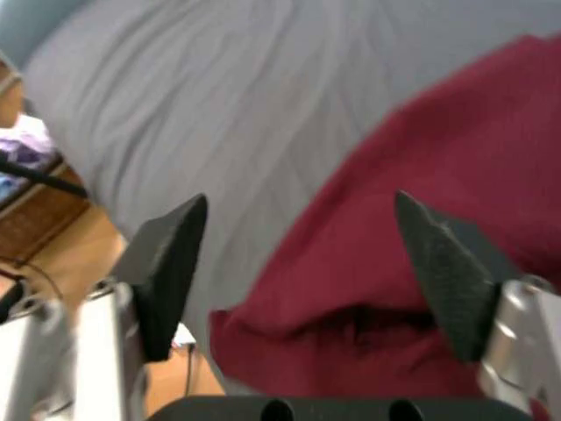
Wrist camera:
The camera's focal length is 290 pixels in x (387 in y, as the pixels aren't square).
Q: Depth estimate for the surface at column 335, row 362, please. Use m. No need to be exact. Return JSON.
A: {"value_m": 0.22}
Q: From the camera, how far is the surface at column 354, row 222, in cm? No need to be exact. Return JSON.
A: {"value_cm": 25}
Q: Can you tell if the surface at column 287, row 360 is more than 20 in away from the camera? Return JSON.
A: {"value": false}
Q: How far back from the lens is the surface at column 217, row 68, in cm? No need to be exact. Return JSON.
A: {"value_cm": 43}
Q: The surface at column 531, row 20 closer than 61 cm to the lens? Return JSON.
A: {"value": true}
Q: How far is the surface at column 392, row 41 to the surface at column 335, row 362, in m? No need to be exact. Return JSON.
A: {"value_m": 0.30}
